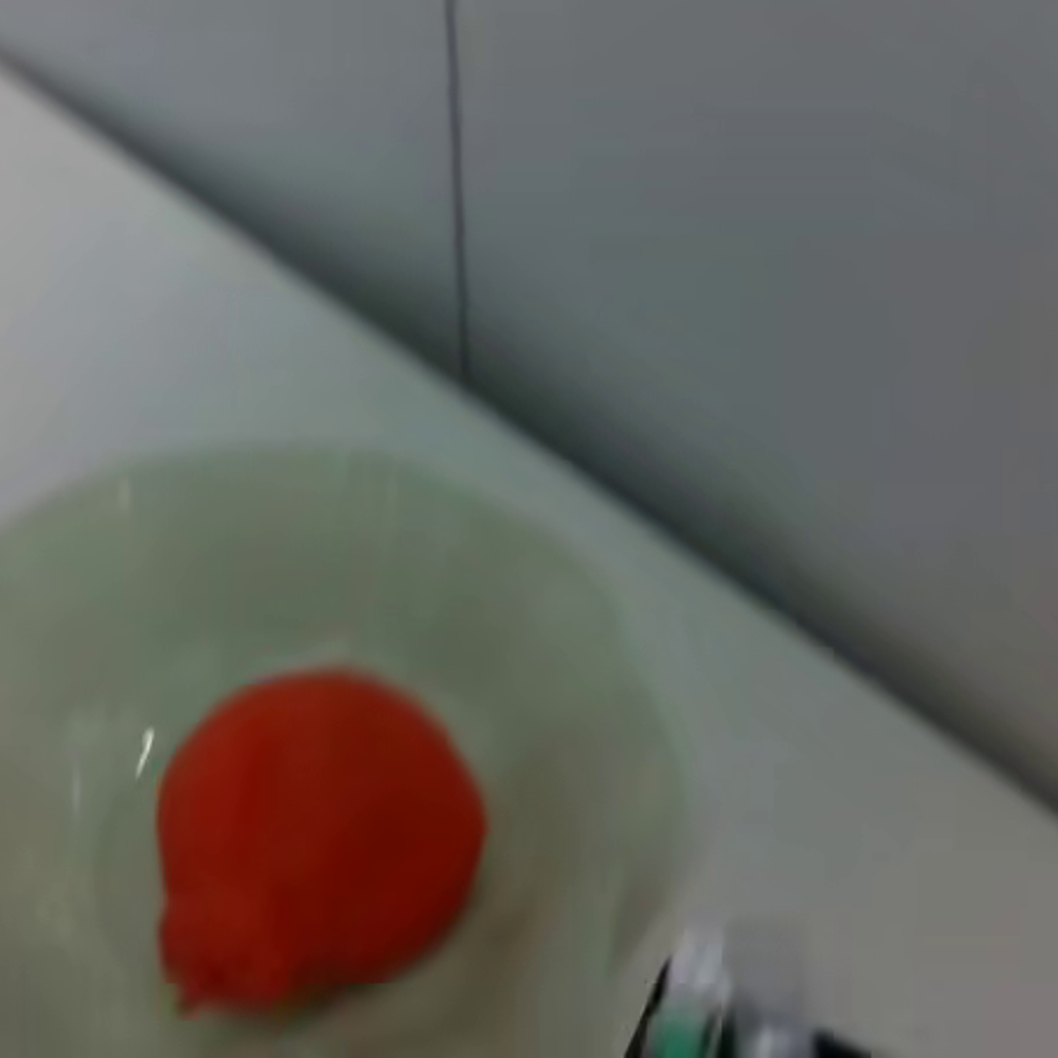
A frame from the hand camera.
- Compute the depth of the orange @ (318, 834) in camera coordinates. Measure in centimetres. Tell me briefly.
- Roughly 34.1 centimeters from the viewpoint.
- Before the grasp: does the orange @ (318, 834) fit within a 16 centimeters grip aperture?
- yes
